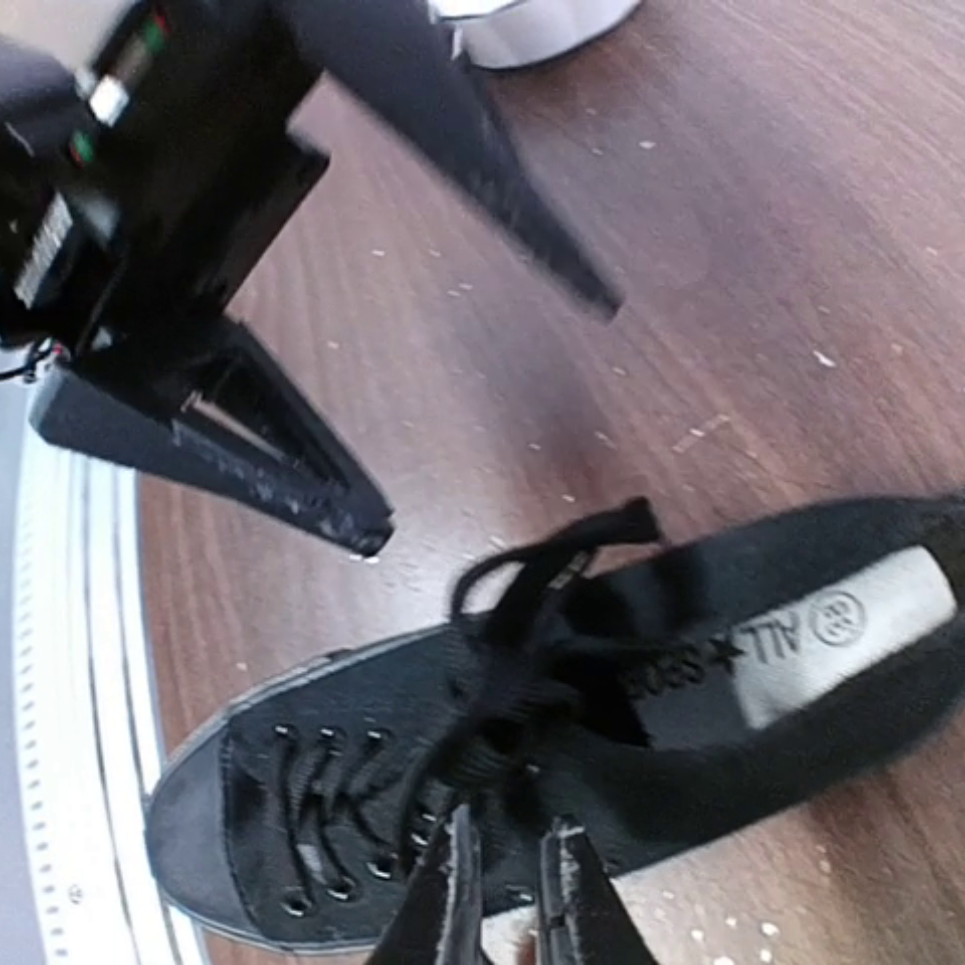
Could the gripper sweep through the whole left half of the photo and hit the insole?
Answer:
no
If this photo were mirrored top-to-bottom, would the black shoe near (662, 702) appear on the right or left of the insole?
Answer:
left
Which half of the picture would contain the black shoe, right or left, after a flip that keeps the top and bottom edges where they are?
Answer:
left
